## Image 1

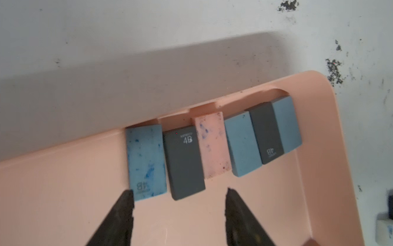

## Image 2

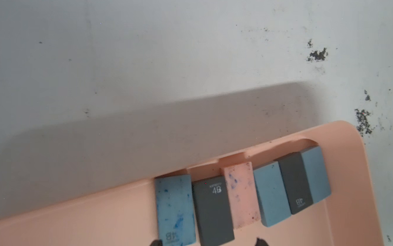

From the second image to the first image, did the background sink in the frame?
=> No
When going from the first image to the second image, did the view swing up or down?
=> Up
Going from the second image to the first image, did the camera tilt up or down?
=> Down
